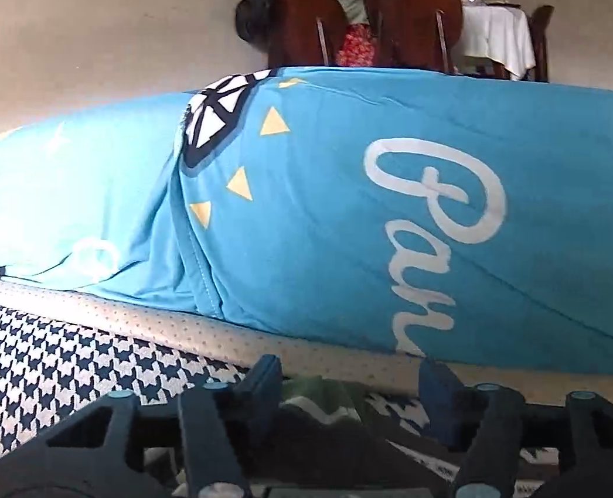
From where this photo was taken, how far away is the point at (73, 61)?
[A] 22.8 inches [B] 41.6 inches
B
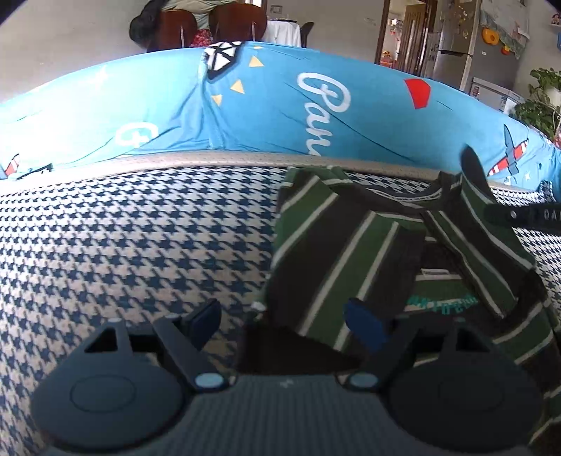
From where this photo was taken, how far away is the point at (148, 37)?
[A] 41.7 inches [B] 72.7 inches
A
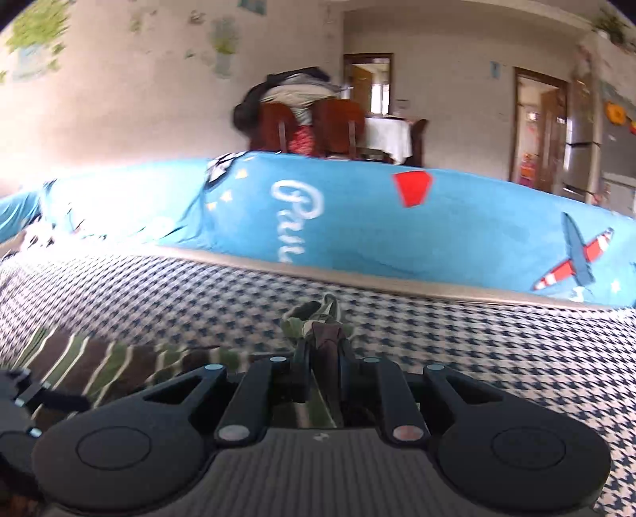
From where this photo was taken, how far away is the point at (473, 310)?
[A] 14.0 inches [B] 24.9 inches
A
